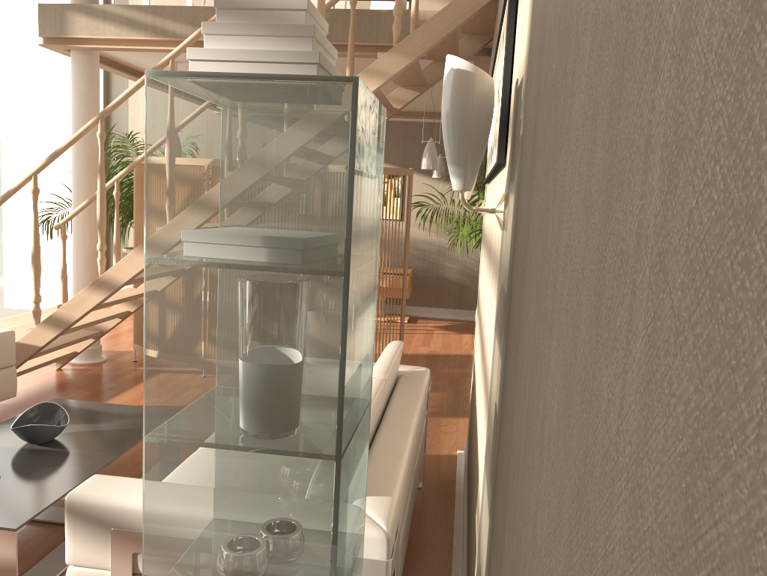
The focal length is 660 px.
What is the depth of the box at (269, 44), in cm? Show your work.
Edge pixels: (202, 30), (334, 47)
True span ≈ 24.7 cm
Span in the image = √((334 - 202)² + (47 - 30)²) = 133 px
Depth = focal length × true span / span in the image = 660 × 24.7 / 133 = 122.6 cm
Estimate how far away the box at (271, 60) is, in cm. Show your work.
Edge pixels: (188, 59), (332, 63)
True span ≈ 26.8 cm
Span in the image = √((332 - 188)² + (63 - 59)²) = 144 px
Depth = focal length × true span / span in the image = 660 × 26.8 / 144 = 122.8 cm
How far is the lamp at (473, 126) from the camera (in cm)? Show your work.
Edge pixels: (463, 58), (476, 213)
True span ≈ 32.3 cm
Span in the image = √((476 - 463)² + (213 - 58)²) = 156 px
Depth = focal length × true span / span in the image = 660 × 32.3 / 156 = 136.7 cm
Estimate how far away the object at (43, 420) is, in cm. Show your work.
Edge pixels: (21, 439), (61, 406)
True span ≈ 22.3 cm
Span in the image = √((61 - 21)² + (439 - 406)²) = 52 px
Depth = focal length × true span / span in the image = 660 × 22.3 / 52 = 283.0 cm
